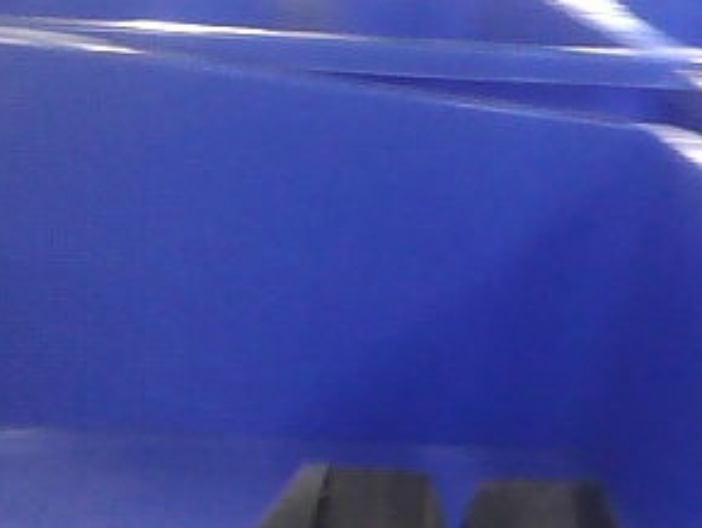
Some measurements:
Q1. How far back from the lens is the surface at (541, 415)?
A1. That's 54.5 cm.

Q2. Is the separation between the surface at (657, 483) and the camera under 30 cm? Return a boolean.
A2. False

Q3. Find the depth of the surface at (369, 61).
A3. It's roughly 56.7 cm from the lens.

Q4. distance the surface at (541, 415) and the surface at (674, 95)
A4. Just about 17.4 cm.

